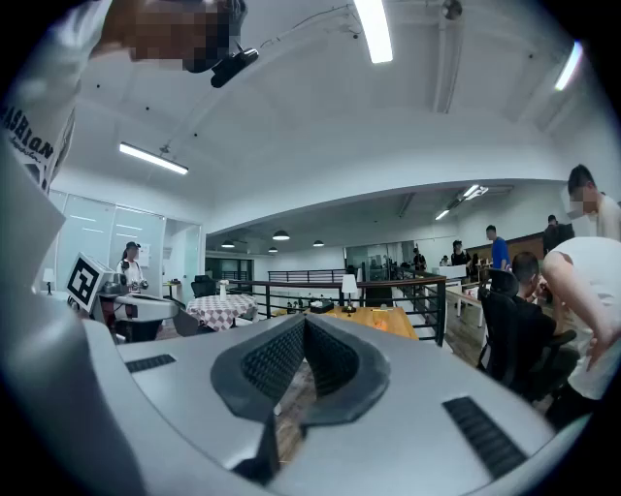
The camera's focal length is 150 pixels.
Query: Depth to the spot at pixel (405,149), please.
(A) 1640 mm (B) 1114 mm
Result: A
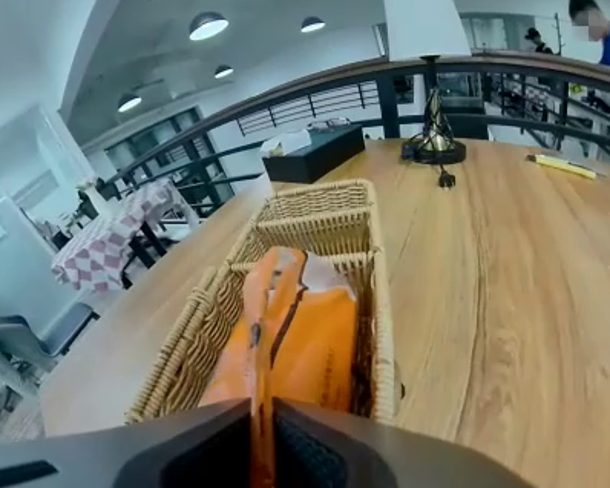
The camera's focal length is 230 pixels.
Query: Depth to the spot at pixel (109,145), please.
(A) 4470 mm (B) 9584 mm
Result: A
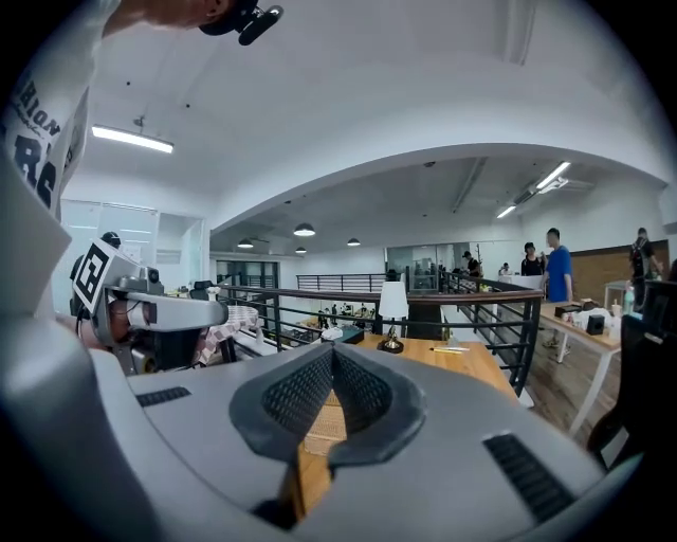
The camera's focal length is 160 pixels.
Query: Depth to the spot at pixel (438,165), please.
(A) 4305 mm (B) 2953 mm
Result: B
